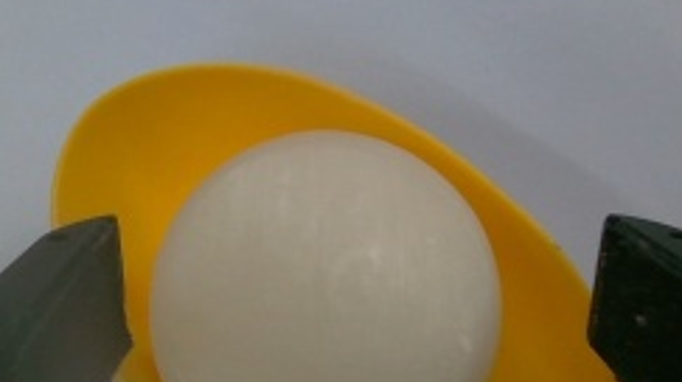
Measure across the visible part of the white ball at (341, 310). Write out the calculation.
Real size: about 6.1 cm
Endpoints: (152, 310), (498, 310)
Size in the image = 498 - 152 = 346 px
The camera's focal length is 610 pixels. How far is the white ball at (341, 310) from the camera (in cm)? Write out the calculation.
Depth = focal length * real size / size in the image = 610 * 6.1 / 346 = 10.8 cm
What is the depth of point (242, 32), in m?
0.198
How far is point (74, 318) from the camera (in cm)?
7.9
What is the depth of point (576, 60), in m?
0.178
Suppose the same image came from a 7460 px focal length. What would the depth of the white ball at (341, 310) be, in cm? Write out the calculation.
Depth = focal length * real size / size in the image = 7460 * 6.1 / 346 = 131.5 cm
